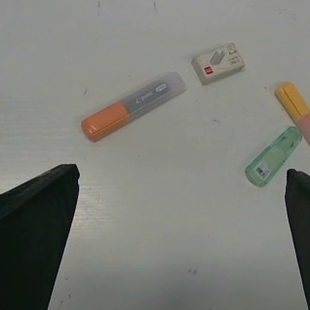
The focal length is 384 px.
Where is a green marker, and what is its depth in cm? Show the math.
Location: (273, 157)
Edges: (266, 148), (283, 164)
Span in pixels = sqrt((283 - 266)^2 + (164 - 148)^2) = 23 px
Actual span ≈ 2.6 cm
Depth = focal length * actual span / span in pixels = 384 * 2.6 / 23 = 43.4 cm
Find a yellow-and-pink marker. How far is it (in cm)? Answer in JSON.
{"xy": [307, 127], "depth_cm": 44.2}
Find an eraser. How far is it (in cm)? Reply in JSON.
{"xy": [218, 63], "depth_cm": 43.0}
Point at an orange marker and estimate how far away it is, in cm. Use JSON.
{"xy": [132, 107], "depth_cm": 39.2}
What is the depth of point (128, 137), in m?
0.395
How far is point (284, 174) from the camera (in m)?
0.430
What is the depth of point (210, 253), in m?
0.384
